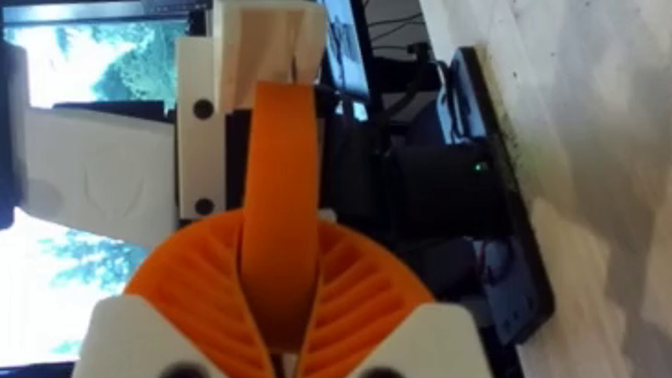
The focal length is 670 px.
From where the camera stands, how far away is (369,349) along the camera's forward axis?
0.125 meters

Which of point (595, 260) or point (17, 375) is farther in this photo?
point (17, 375)

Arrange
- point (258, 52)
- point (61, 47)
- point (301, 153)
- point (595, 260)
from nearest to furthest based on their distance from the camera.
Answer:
1. point (301, 153)
2. point (258, 52)
3. point (595, 260)
4. point (61, 47)

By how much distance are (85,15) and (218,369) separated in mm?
3595

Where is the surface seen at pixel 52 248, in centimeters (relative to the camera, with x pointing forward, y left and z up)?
(262.8, 115.1, -23.9)

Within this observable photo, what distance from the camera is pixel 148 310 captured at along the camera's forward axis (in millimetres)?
123

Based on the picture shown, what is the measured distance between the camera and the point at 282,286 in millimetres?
142

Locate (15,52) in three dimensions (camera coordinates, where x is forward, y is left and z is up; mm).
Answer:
(322, 159, 68)

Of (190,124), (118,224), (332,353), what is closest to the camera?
(332,353)

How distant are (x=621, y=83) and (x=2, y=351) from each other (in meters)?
2.556

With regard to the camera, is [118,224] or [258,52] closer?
[258,52]

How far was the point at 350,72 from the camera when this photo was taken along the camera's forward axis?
3.017ft

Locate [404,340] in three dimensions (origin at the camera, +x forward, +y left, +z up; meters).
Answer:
(0.123, -0.012, -0.027)

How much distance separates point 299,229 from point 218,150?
0.147 meters

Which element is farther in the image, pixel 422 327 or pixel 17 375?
pixel 17 375

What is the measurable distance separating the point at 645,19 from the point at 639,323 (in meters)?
0.131

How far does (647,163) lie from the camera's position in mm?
300

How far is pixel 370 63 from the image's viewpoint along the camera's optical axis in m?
0.839

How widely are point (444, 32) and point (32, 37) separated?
3.273 m

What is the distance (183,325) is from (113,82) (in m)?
3.357

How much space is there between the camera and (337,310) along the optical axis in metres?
0.134

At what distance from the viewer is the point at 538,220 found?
0.405 m

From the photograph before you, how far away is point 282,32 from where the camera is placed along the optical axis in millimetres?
248
